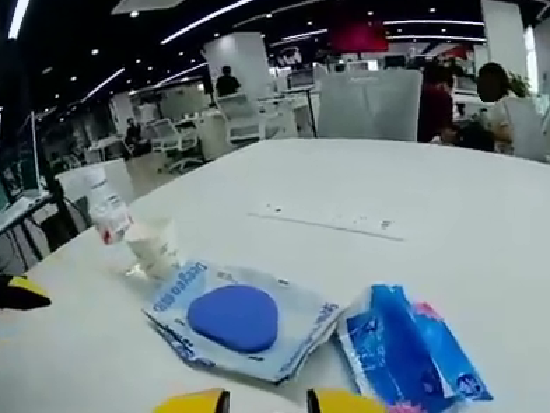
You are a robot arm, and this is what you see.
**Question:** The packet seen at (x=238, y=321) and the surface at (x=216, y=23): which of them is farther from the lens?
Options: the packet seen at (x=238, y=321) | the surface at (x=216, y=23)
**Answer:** the surface at (x=216, y=23)

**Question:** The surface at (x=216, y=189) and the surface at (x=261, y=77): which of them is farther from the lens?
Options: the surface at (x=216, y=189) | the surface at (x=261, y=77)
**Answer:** the surface at (x=261, y=77)

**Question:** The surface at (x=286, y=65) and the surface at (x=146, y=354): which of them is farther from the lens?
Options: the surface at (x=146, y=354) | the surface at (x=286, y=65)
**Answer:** the surface at (x=286, y=65)

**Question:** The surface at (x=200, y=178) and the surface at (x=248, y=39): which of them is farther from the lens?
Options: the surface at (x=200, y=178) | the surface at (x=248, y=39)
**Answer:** the surface at (x=248, y=39)

